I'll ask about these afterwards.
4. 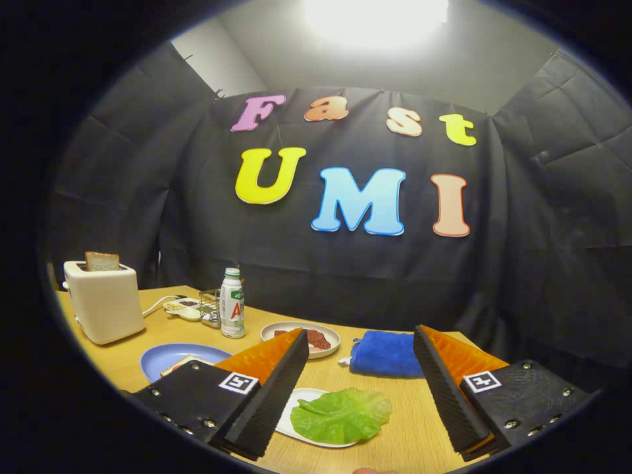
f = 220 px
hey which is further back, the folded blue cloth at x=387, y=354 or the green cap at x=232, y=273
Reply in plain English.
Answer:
Out of the folded blue cloth at x=387, y=354 and the green cap at x=232, y=273, the one further from the camera is the green cap.
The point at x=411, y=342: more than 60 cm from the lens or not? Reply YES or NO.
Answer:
NO
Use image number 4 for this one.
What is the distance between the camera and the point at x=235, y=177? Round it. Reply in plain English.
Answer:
Looking through the camera, the point at x=235, y=177 is about 98 cm away.
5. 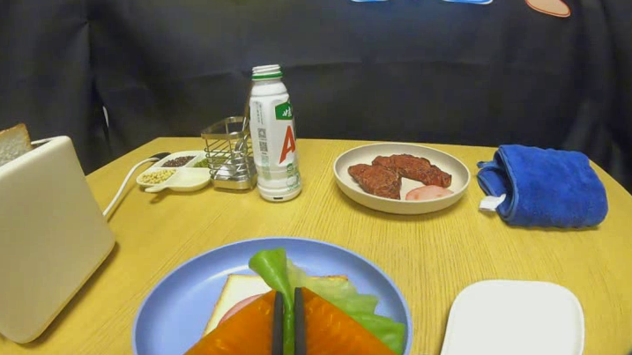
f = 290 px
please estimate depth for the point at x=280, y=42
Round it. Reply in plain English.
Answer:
From where the picture was taken, the point at x=280, y=42 is about 64 cm away.
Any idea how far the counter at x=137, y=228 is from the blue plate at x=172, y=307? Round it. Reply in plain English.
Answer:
The vector from the counter at x=137, y=228 to the blue plate at x=172, y=307 has a length of 20 cm.
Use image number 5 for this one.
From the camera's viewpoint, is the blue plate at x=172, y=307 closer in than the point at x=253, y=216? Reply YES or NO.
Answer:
YES
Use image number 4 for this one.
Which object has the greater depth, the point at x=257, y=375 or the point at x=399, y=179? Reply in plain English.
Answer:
Ranking the point at x=257, y=375 and the point at x=399, y=179 by depth, the farther comes out as the point at x=399, y=179.
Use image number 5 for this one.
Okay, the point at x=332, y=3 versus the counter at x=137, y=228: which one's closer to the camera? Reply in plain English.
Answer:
Measured from the camera, the closer of the point at x=332, y=3 and the counter at x=137, y=228 is the counter at x=137, y=228.
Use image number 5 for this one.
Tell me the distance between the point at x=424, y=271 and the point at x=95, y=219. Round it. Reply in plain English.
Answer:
Measured point to point, the point at x=424, y=271 and the point at x=95, y=219 are 37 cm apart.
